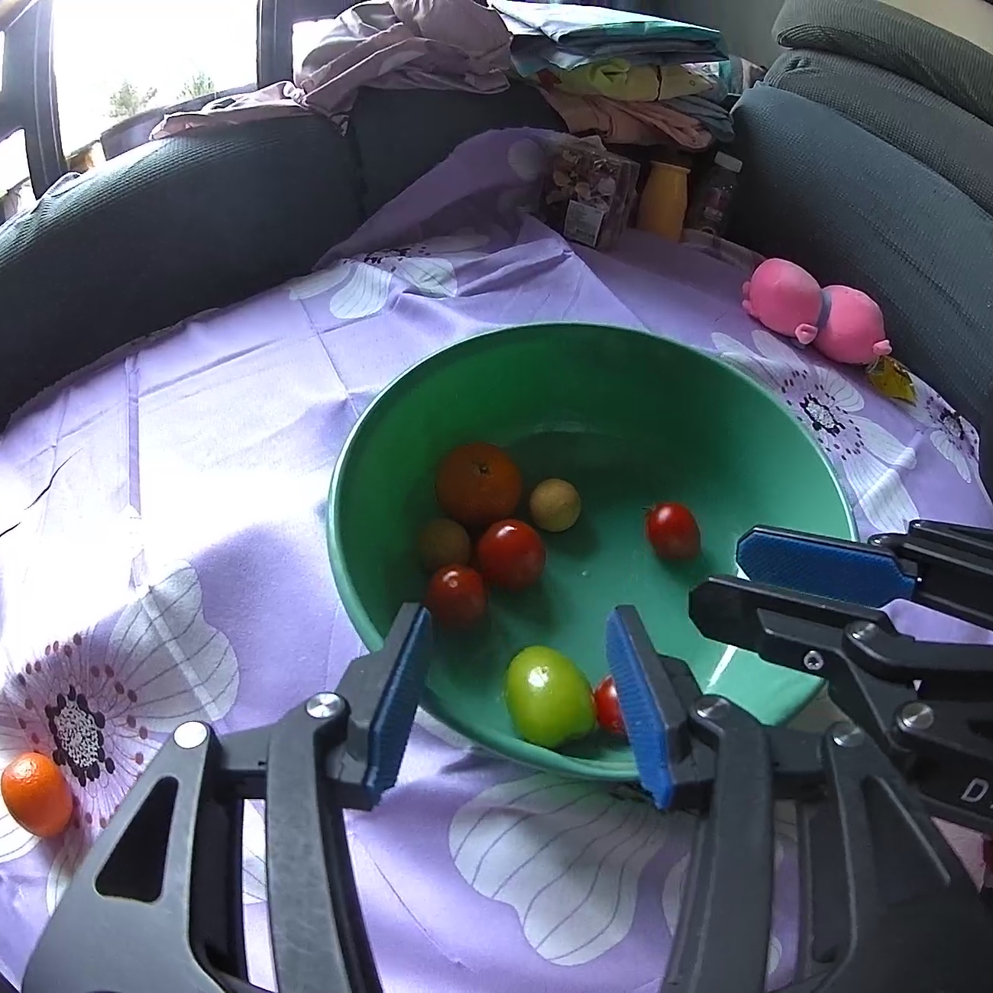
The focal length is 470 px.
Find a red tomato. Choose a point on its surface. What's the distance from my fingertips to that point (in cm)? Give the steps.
Where the fingertips would meet: at (524, 622), depth ≈ 13.1 cm
Red tomato: at (508, 549), depth ≈ 20.1 cm
Ahead = object depth - fingertip depth = 20.1 - 13.1 = 7.0 cm
Right of the fingertips ≈ -0.7 cm
Down from the fingertips ≈ -1.4 cm
Distance = sqrt(ahead^2 + right^2 + down^2) = sqrt(7.0^2 + (-0.7)^2 + (-1.4)^2) = 7.2 cm
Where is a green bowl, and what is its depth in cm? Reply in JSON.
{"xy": [639, 418], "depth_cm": 24.9}
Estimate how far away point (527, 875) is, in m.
0.12
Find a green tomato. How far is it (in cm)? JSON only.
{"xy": [551, 701], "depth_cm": 15.7}
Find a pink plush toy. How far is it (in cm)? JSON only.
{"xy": [835, 318], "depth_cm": 39.9}
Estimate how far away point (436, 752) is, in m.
0.14
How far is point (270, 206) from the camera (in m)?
0.37
